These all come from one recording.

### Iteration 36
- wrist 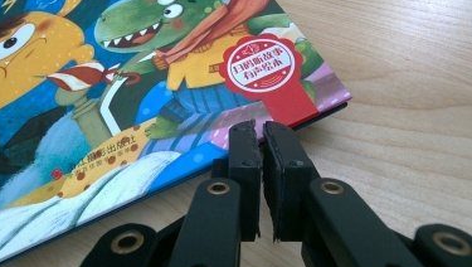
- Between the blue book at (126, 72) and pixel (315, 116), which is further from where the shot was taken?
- the blue book at (126, 72)

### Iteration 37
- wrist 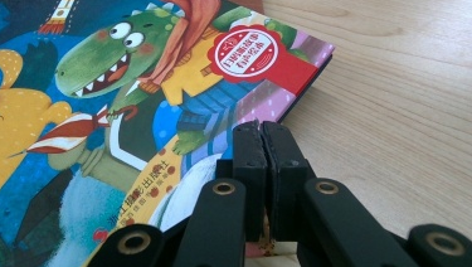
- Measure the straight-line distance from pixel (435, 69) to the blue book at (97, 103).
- roughly 17.0 cm
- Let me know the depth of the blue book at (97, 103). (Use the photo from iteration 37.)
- roughly 12.0 cm
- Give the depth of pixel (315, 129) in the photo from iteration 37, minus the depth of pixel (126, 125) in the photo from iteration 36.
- 2.6 cm

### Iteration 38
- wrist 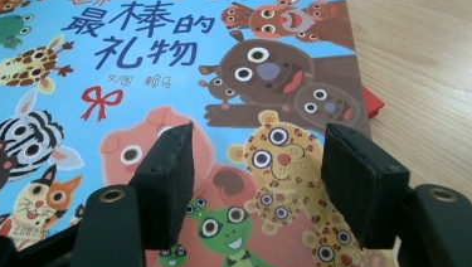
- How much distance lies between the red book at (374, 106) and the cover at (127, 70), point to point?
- roughly 13.3 cm
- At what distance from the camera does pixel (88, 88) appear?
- roughly 14.6 cm
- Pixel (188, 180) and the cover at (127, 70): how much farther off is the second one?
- roughly 6.1 cm
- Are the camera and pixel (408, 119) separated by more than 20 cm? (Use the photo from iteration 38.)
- no

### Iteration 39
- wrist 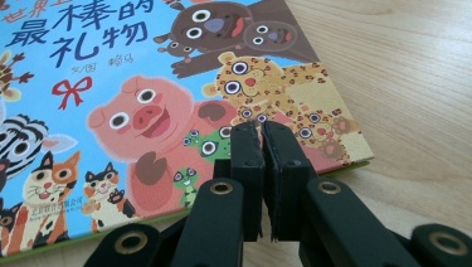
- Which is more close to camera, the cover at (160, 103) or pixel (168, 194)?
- pixel (168, 194)

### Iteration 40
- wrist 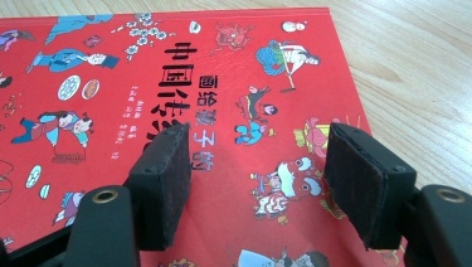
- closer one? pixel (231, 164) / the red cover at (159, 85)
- pixel (231, 164)
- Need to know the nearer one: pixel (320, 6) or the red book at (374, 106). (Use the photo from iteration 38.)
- the red book at (374, 106)
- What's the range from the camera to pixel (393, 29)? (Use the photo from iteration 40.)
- roughly 17.5 cm
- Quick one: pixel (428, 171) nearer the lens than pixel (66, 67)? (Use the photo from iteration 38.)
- yes
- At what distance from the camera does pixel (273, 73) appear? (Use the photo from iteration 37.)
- roughly 11.4 cm
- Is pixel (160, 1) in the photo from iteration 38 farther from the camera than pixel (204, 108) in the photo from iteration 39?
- yes
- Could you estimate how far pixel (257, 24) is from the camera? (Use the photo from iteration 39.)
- roughly 17.1 cm
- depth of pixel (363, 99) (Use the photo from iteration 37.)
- roughly 14.3 cm
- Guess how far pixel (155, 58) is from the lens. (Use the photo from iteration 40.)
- roughly 15.0 cm
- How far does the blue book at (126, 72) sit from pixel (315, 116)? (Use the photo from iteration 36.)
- roughly 9.4 cm
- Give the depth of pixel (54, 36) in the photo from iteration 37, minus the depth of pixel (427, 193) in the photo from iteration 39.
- 3.9 cm
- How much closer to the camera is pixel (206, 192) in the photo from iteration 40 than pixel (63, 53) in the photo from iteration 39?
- 7.0 cm
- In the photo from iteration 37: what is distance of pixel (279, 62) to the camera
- roughly 11.8 cm
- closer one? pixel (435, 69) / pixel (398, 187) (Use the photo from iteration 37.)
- pixel (398, 187)
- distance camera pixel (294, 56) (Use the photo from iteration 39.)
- roughly 15.1 cm
